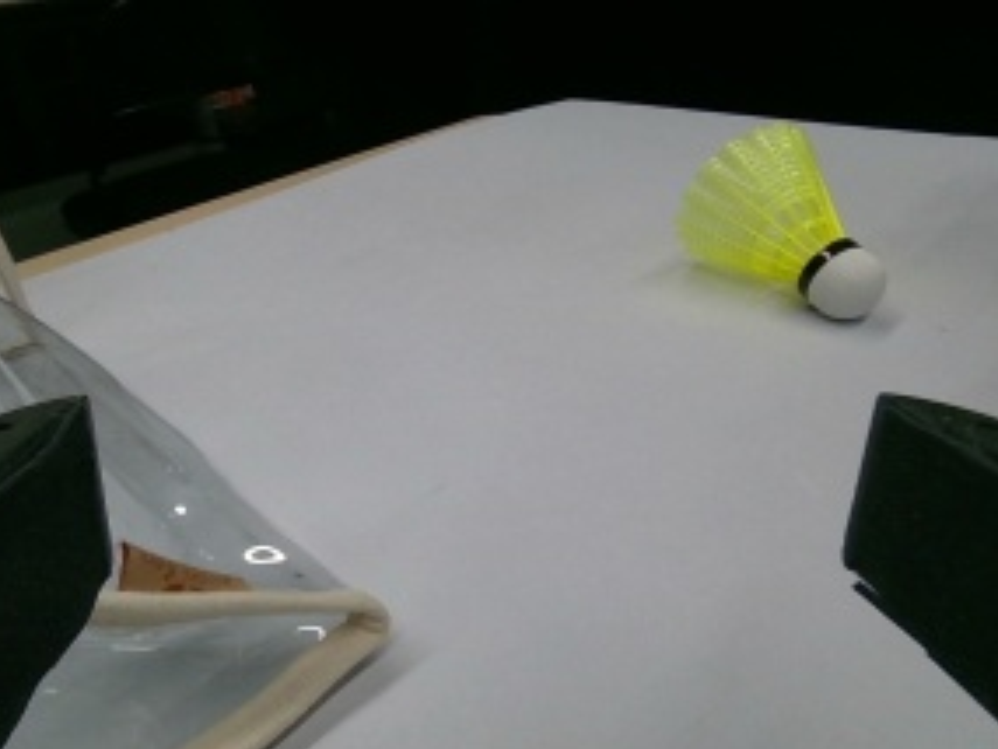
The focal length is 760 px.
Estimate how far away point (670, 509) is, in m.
0.209
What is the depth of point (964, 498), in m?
0.064
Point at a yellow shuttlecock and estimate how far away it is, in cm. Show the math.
Position in the image: (761, 229)
Opposite edges: (722, 150), (813, 307)
Size in pixels = √((813 − 722)² + (307 − 150)²) = 181 px
Real size ≈ 7.4 cm
Distance = focal length × real size / size in pixels = 760 × 7.4 / 181 = 31.1 cm
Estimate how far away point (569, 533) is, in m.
0.203
